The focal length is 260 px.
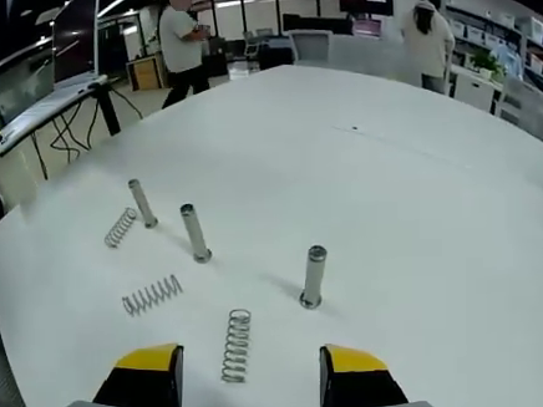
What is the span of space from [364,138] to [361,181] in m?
0.135

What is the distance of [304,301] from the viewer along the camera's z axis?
0.188 metres

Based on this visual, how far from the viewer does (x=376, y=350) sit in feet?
0.511

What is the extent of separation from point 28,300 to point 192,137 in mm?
375

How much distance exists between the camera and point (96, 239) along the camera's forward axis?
258 millimetres

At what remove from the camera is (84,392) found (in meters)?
0.123

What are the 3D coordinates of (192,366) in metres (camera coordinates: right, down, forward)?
(-0.053, 0.113, 0.152)

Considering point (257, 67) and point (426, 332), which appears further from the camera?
point (257, 67)

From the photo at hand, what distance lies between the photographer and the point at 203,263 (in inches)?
8.93

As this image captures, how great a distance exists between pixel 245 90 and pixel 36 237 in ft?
2.067

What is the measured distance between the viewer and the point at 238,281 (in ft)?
0.690

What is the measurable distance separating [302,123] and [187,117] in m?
0.260

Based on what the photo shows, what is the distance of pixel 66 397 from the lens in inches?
4.55

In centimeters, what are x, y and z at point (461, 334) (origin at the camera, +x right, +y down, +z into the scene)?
(15.9, 9.8, 15.3)

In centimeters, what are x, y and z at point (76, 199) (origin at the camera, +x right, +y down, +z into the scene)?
(-30.3, -1.5, 33.3)

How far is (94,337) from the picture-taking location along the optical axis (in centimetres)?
16.3

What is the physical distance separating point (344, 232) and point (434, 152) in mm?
277

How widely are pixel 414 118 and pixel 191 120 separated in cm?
49.3

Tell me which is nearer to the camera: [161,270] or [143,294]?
[143,294]

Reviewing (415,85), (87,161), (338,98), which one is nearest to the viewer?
(87,161)

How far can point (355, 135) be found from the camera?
42.8cm

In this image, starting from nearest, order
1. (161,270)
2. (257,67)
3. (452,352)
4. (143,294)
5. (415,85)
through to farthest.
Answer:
(452,352)
(143,294)
(161,270)
(415,85)
(257,67)

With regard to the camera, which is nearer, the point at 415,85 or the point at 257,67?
the point at 415,85
